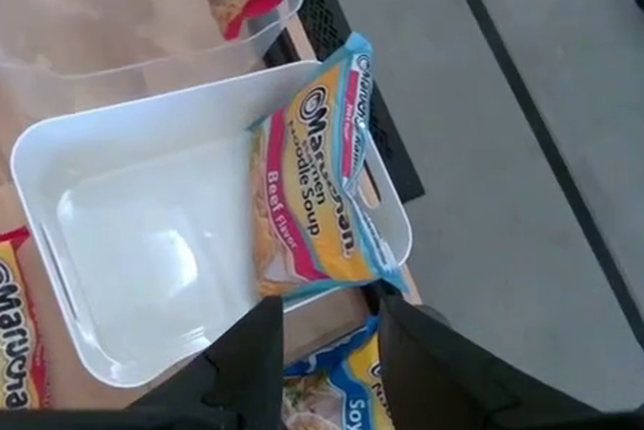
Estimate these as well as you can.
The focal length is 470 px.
Prompt: When the white bin seen at <140, 250> is dragged toward the photo's centre, which side of it leads, right or left?
Response: right

Prompt: Suppose a robot must pull the white bin seen at <140, 250>, not push it, so it lines up with the image centre. Which side of the white bin seen at <140, 250> should the gripper hold, right or left?
Response: right

